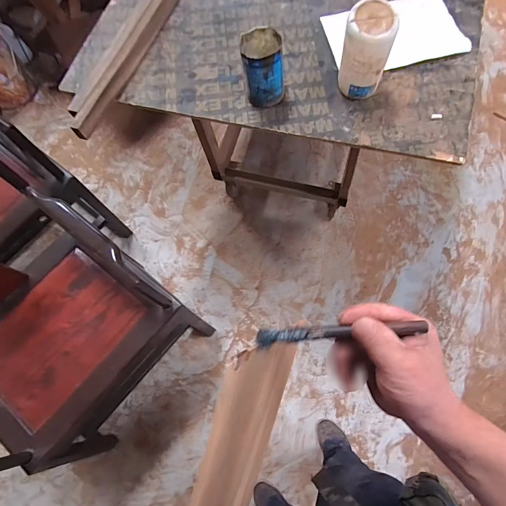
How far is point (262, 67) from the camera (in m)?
0.634
